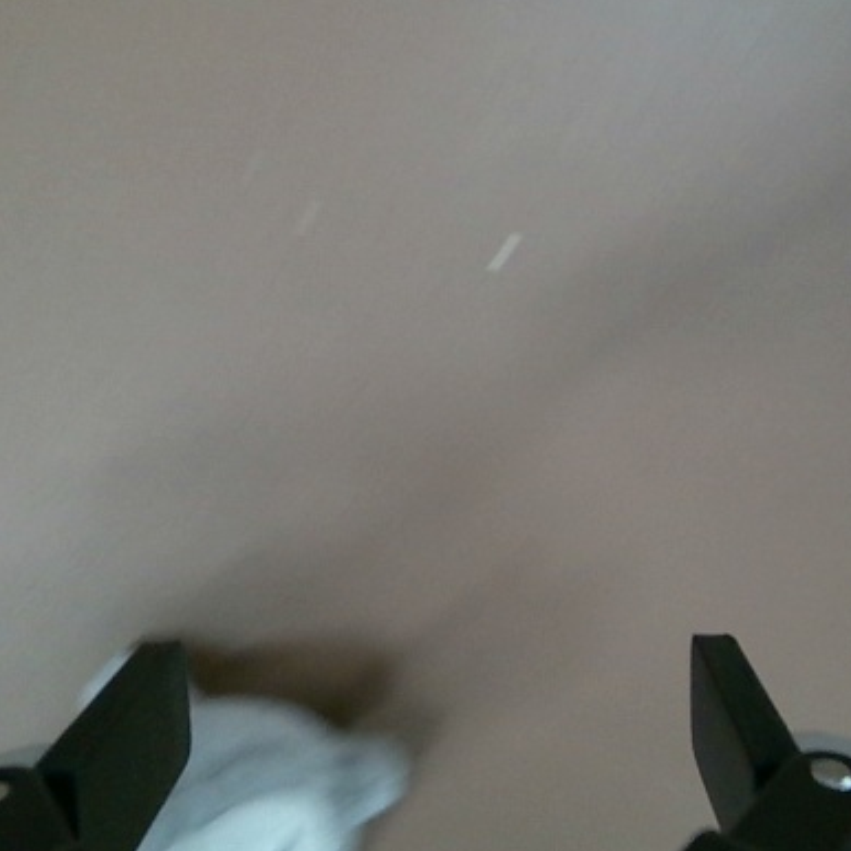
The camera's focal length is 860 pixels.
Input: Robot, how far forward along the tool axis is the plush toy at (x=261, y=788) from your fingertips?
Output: 115 mm more.
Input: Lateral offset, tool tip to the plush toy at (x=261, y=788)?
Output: For the plush toy at (x=261, y=788): 69 mm to the left.
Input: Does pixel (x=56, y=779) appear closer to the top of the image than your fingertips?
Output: No.
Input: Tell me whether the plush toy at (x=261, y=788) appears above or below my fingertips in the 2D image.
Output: The plush toy at (x=261, y=788) appears below the fingertips in the 2D image.
